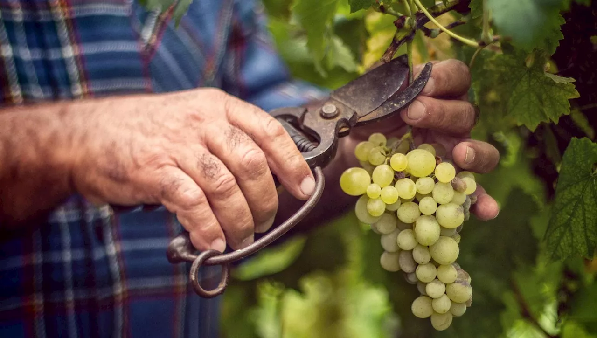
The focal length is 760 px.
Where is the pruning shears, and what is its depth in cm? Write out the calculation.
Pixel: (315, 150)
Endpoints: (190, 279), (406, 59)
Span in the image = √((406 − 190)² + (279 − 59)²) = 308 px
Real span ≈ 20.4 cm
Depth = focal length × real span ÷ span in the image = 760 × 20.4 ÷ 308 = 50.3 cm
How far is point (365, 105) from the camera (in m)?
0.501
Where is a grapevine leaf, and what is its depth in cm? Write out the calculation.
Pixel: (531, 89)
Endpoints: (489, 61), (566, 114)
Span in the image = √((566 − 489)² + (114 − 61)²) = 93 px
Real span ≈ 6.1 cm
Depth = focal length × real span ÷ span in the image = 760 × 6.1 ÷ 93 = 49.8 cm
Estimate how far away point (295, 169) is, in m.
0.485
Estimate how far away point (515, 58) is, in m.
0.491
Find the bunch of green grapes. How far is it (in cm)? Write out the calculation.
Pixel: (417, 218)
Endpoints: (383, 134), (451, 322)
Span in the image = √((451 − 383)² + (322 − 134)²) = 200 px
Real span ≈ 12.7 cm
Depth = focal length × real span ÷ span in the image = 760 × 12.7 ÷ 200 = 48.3 cm
